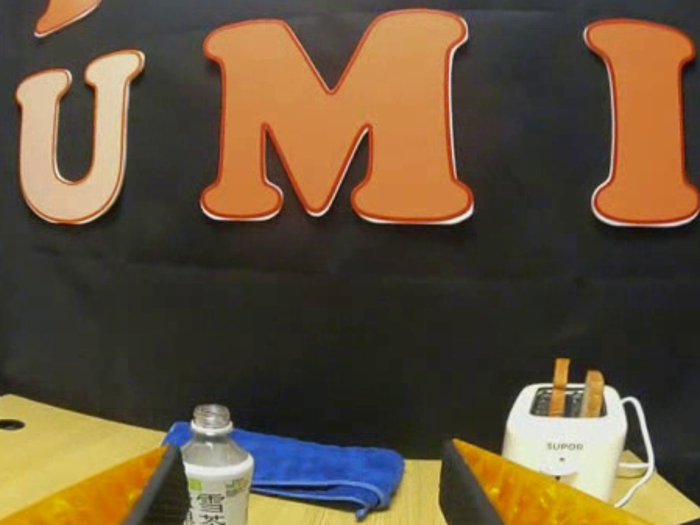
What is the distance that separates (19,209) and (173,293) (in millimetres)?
353

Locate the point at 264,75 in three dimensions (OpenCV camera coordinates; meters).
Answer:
(-0.110, -0.280, 0.612)

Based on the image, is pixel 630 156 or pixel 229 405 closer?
pixel 630 156

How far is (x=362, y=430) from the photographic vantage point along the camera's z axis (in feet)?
2.086

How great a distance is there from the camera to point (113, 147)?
26.31 inches

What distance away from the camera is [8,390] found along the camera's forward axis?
0.743m

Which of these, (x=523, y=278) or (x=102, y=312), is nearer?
(x=523, y=278)

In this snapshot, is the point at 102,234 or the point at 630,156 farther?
the point at 102,234

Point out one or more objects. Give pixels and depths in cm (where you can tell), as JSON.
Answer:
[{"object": "water bottle", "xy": [217, 511]}, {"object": "blue cloth", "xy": [303, 471], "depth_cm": 56.8}]

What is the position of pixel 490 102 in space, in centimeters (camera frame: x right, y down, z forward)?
(17.1, -21.4, 55.5)

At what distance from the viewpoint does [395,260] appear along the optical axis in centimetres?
59.7

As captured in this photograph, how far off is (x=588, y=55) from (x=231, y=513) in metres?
0.656

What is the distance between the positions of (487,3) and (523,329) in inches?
18.39

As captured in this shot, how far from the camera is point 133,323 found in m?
0.680

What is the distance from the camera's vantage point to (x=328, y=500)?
541 millimetres

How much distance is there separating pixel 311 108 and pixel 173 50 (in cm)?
25.5

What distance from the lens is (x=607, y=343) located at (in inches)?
21.64

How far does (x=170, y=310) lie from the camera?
0.665 metres
